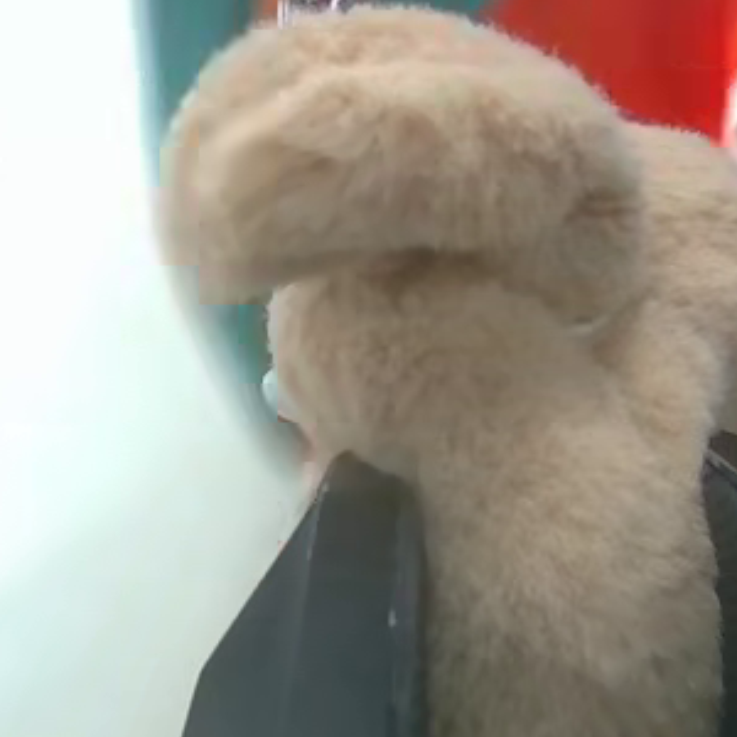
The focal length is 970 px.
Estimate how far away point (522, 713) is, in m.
0.073
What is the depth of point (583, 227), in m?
0.080
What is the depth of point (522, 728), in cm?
7.3
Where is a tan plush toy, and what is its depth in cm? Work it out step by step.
Pixel: (509, 433)
Endpoints: (366, 9), (716, 710)
Size in pixels = sqrt((716 - 366)^2 + (710 - 9)^2) = 784 px
True size: about 6.2 cm
Distance = focal length * true size / size in pixels = 970 * 6.2 / 784 = 7.7 cm
